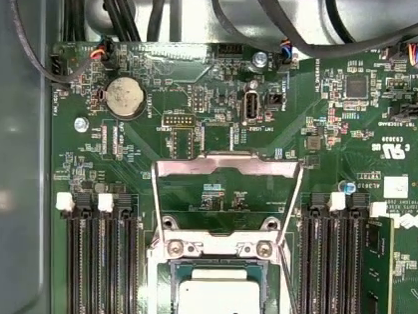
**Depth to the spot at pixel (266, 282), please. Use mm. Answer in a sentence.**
The spot at pixel (266, 282) sits 204 millimeters from the camera.

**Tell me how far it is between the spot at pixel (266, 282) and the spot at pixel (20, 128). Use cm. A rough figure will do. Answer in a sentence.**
Measured in 3D, the distance from the spot at pixel (266, 282) to the spot at pixel (20, 128) is 14 centimeters.

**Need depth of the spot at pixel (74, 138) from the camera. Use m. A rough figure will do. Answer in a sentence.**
The z-distance from the camera to the spot at pixel (74, 138) is 0.21 meters.

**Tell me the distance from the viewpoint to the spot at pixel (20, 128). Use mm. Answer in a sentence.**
The depth of the spot at pixel (20, 128) is 180 millimeters.

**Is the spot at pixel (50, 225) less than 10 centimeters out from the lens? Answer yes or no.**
no

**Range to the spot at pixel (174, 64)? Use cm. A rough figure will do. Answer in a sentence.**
The spot at pixel (174, 64) has a depth from the camera of 21 centimeters.

